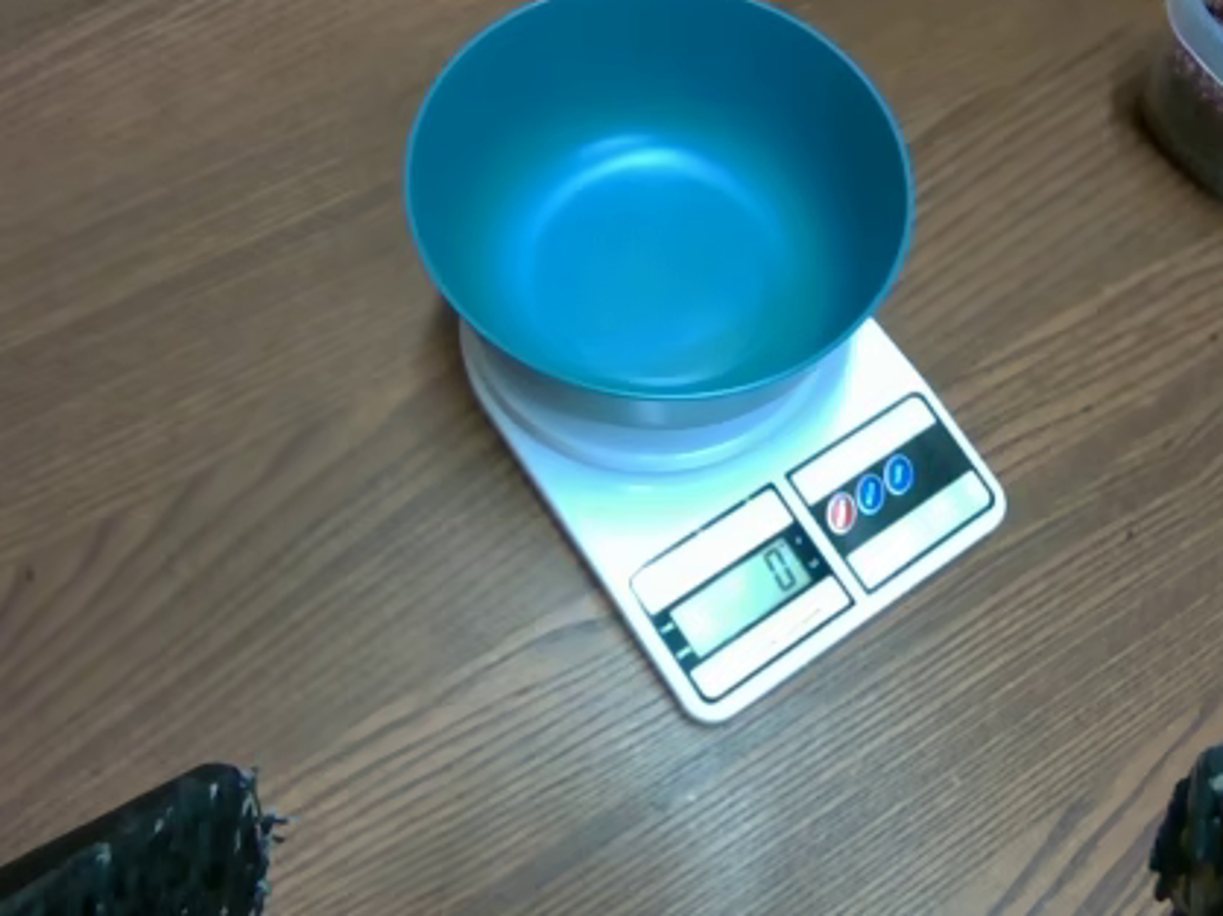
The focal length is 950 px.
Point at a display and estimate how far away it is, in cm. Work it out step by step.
Location: (765, 580)
Opposite edges: (685, 634), (797, 559)
Size in pixels = √((797 − 685)² + (634 − 559)²) = 135 px
Real size ≈ 5.0 cm
Depth = focal length × real size ÷ size in pixels = 950 × 5.0 ÷ 135 = 35.2 cm
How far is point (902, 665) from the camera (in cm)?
36.4
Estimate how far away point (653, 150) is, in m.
0.382
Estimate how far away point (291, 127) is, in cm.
42.7
